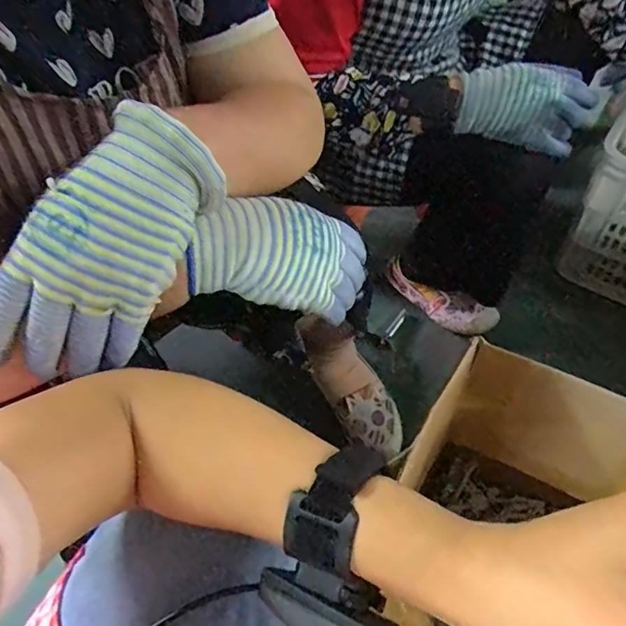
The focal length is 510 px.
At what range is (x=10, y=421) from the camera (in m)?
0.237

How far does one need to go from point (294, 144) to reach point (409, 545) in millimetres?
323

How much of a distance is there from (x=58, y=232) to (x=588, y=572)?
0.287m

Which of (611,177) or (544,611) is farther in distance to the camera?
(611,177)

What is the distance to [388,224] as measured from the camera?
1.050m

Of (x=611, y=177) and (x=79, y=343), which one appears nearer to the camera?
(x=79, y=343)

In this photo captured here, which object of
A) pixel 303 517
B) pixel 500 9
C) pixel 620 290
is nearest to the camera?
pixel 303 517

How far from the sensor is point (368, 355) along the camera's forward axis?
893 millimetres

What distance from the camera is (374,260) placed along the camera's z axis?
1.107 m

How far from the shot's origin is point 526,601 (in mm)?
186

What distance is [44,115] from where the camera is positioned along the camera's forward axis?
0.400 m

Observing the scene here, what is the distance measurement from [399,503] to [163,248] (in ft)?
0.631

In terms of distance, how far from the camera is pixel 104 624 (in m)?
0.308

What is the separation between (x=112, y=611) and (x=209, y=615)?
0.060 metres

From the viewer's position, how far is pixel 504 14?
74.2 centimetres

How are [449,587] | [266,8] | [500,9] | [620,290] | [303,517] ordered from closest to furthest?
1. [449,587]
2. [303,517]
3. [266,8]
4. [500,9]
5. [620,290]

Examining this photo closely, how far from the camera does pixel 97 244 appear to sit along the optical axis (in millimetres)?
281

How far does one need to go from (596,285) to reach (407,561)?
33.23 inches

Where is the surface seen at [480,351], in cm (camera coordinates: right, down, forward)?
(15.5, 3.5, 46.8)

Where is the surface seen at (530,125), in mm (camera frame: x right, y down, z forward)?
(237, -205, 541)

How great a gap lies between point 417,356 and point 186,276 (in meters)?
0.632

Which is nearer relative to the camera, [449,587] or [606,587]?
[606,587]

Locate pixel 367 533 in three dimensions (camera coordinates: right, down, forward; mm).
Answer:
(24, 96, 225)
